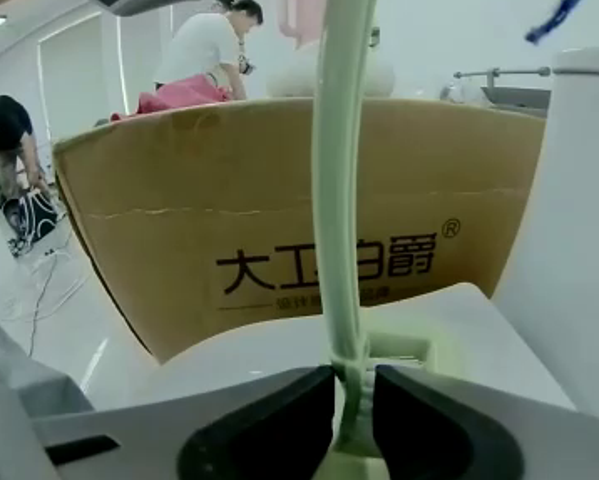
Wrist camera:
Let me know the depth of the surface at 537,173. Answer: 193 millimeters
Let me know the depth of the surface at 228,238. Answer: 363 millimeters
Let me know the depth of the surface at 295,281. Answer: 394 millimeters
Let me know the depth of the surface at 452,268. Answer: 392 millimeters
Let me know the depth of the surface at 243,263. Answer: 381 millimeters
